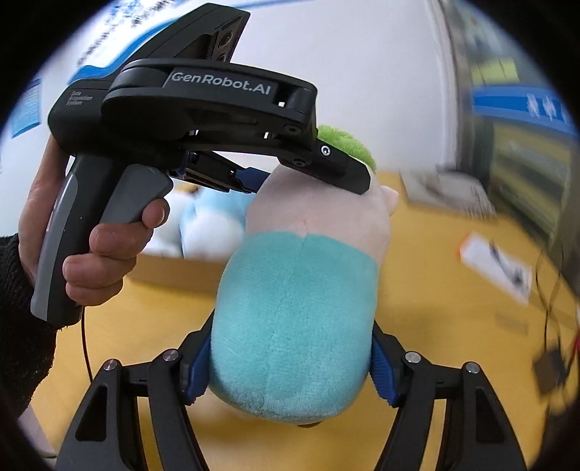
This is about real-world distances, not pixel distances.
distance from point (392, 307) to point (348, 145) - 23.2 centimeters
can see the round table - No
